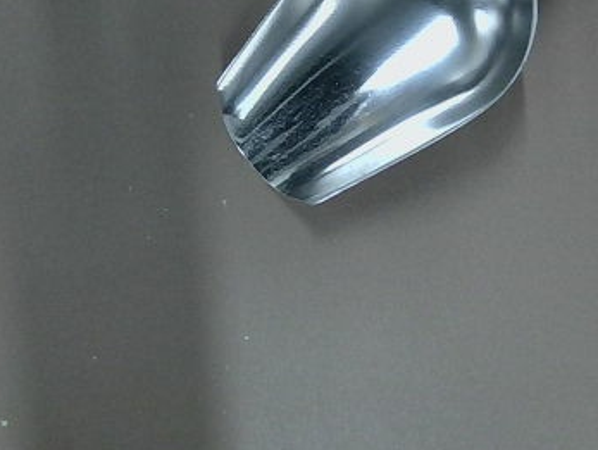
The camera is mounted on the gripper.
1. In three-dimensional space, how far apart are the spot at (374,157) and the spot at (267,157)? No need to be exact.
I'd say 5 centimeters.
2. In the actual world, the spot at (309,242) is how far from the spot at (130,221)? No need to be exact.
That's roughly 8 centimeters.
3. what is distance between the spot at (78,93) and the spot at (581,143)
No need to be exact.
Around 23 centimeters, point to point.
